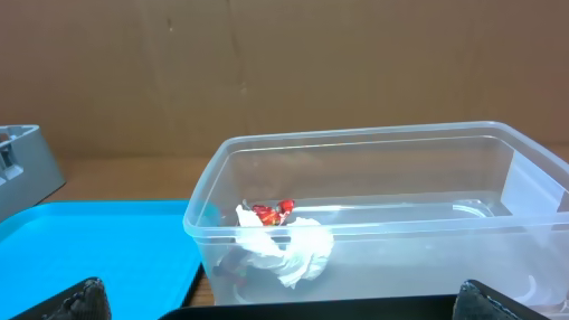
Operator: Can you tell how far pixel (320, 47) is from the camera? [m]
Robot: 0.558 metres from the camera.
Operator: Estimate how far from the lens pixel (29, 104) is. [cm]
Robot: It's roughly 66.8 centimetres from the lens.
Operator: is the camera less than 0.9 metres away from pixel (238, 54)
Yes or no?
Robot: yes
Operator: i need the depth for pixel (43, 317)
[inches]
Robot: It's roughly 2.7 inches from the lens.
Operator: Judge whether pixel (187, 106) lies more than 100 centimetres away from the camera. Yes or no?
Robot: no
